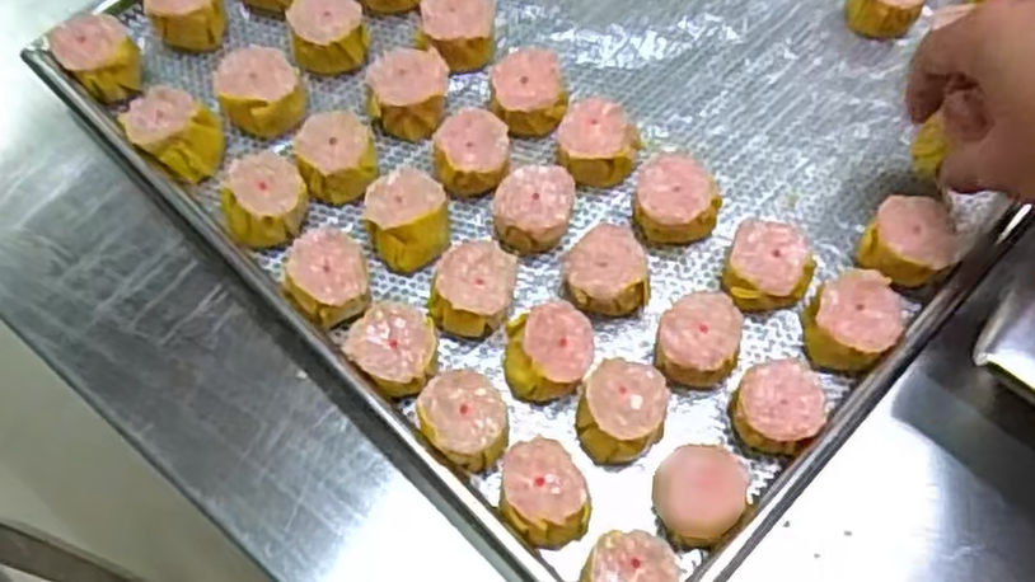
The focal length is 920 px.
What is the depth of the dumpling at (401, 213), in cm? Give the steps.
Edges: (405, 166), (405, 274)
Physical size ≈ 5.1 cm
Size in the image = 274 − 166 = 108 px
Distance = focal length × physical size ÷ size in the image = 920 × 5.1 ÷ 108 = 43.4 cm
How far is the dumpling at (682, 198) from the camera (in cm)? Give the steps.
Edges: (676, 151), (676, 245)
Physical size ≈ 4.5 cm
Size in the image = 245 − 151 = 94 px
Distance = focal length × physical size ÷ size in the image = 920 × 4.5 ÷ 94 = 44.0 cm
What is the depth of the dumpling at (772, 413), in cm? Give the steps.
Edges: (729, 407), (828, 407)
Physical size ≈ 4.2 cm
Size in the image = 828 − 729 = 99 px
Distance = focal length × physical size ÷ size in the image = 920 × 4.2 ÷ 99 = 39.0 cm
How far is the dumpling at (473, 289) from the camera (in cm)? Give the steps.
Edges: (474, 239), (474, 339)
Physical size ≈ 4.6 cm
Size in the image = 339 − 239 = 100 px
Distance = focal length × physical size ÷ size in the image = 920 × 4.6 ÷ 100 = 42.3 cm
